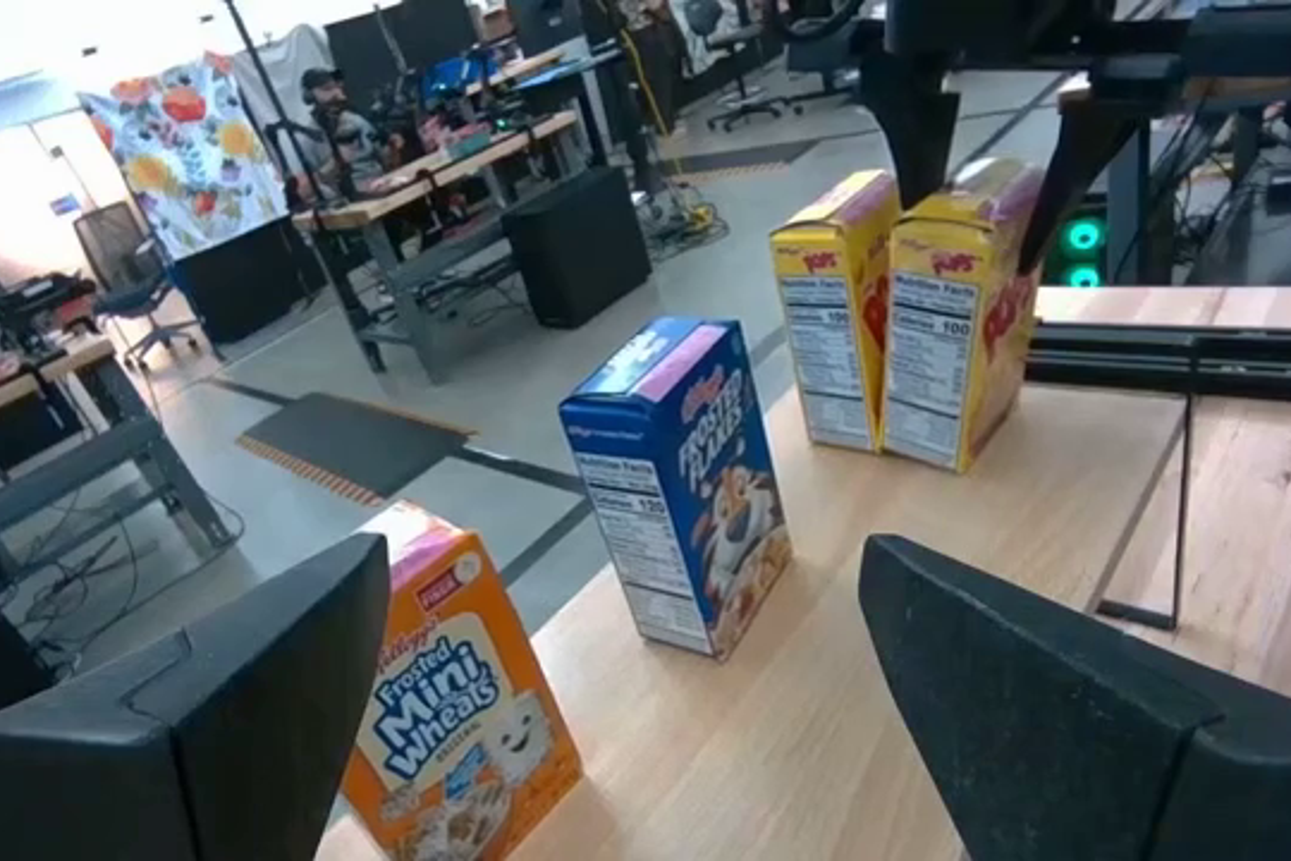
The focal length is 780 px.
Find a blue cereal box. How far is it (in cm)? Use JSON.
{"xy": [663, 414], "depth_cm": 26.6}
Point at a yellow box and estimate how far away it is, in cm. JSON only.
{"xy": [959, 295], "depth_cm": 31.9}
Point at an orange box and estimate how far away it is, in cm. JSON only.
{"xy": [467, 761], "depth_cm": 24.8}
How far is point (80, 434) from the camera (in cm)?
292.9
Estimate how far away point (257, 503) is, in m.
3.02
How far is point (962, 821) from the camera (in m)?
0.09
